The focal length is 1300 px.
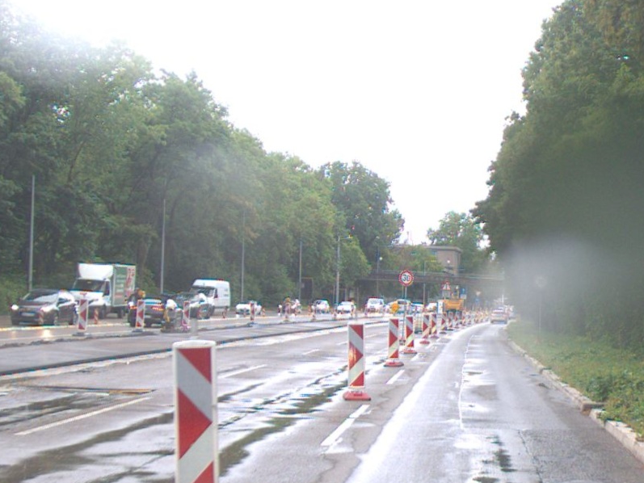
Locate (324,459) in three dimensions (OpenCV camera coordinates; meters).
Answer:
(0.03, 2.13, 13.34)

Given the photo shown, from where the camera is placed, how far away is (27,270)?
78369mm

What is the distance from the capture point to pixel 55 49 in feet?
223

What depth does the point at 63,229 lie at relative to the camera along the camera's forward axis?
75358 millimetres

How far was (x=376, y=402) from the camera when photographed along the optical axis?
21.4 m

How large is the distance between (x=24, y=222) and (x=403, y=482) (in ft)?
212

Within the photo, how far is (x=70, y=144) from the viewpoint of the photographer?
248 ft

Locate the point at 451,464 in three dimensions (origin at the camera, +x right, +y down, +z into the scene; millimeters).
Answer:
(1298, 2161, 13109)

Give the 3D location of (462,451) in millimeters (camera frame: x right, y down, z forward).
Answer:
(1595, 2281, 14729)

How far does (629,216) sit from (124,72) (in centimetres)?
5152

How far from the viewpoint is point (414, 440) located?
15399mm

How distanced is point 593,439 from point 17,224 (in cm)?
6151

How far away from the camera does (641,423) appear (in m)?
16.0

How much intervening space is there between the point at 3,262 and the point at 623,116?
1726 inches

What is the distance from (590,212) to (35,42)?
38235 millimetres

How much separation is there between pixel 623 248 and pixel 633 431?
2207 centimetres

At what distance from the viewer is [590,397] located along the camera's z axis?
21.5m

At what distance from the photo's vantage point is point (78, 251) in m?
78.6
